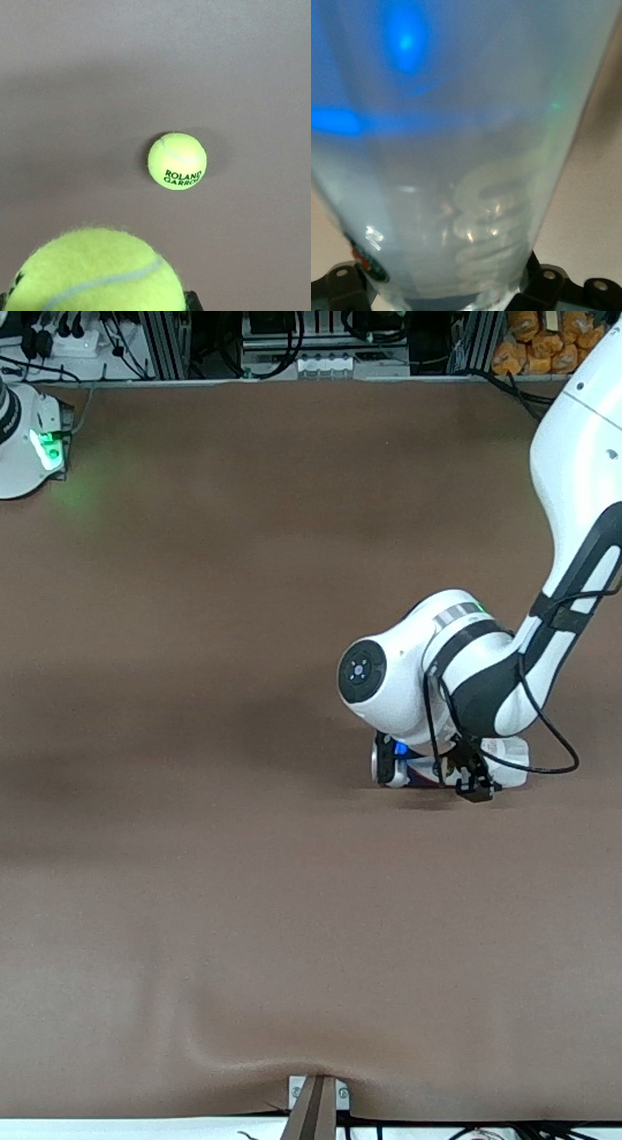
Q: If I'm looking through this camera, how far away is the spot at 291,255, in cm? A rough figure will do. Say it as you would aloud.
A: fifty-five centimetres
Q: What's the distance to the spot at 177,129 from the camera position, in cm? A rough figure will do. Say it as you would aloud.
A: forty-nine centimetres
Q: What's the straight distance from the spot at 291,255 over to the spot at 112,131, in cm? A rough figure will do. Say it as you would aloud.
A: twenty-nine centimetres
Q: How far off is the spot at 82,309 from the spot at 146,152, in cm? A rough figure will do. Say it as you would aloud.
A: thirty-eight centimetres
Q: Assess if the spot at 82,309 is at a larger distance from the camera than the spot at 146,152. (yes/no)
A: no
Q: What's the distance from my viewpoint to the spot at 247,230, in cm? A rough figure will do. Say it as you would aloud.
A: fifty-four centimetres
